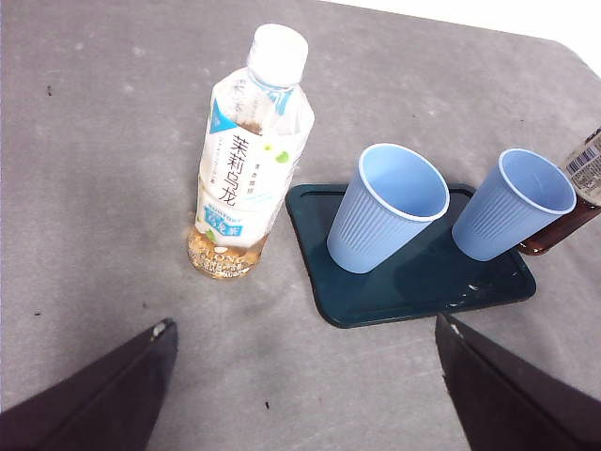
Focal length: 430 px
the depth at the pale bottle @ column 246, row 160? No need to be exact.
25 centimetres.
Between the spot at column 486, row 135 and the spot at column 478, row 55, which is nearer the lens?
The spot at column 486, row 135.
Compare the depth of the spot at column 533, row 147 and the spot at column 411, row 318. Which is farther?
The spot at column 533, row 147.
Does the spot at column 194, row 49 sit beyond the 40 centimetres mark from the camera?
Yes.
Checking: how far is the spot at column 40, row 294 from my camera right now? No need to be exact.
32 centimetres.
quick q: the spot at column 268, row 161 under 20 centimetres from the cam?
No.
